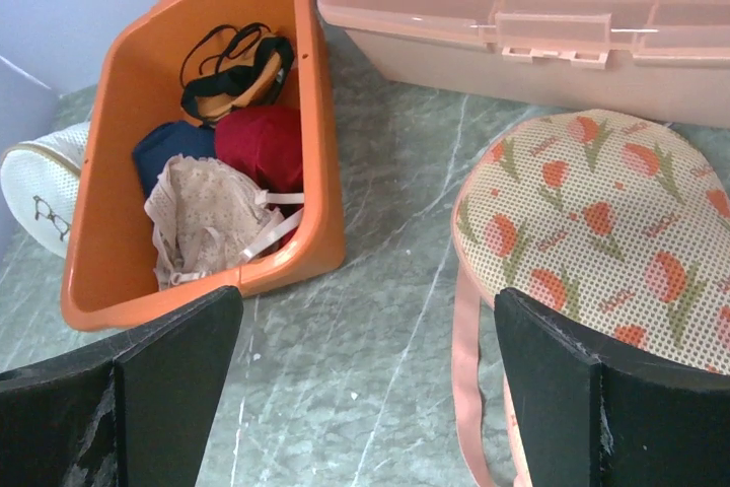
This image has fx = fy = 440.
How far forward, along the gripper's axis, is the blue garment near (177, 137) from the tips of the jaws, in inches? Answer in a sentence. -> It's 12.5 in.
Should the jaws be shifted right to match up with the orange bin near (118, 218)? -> No
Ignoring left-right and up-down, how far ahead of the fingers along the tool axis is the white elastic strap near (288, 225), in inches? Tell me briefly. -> 5.4 in.
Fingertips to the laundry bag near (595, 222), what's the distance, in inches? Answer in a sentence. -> Distance is 8.0 in.
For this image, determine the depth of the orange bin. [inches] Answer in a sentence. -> Its depth is about 18.2 in.
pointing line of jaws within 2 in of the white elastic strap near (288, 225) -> No
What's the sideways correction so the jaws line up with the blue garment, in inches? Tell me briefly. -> Best guess: 8.8 in left.
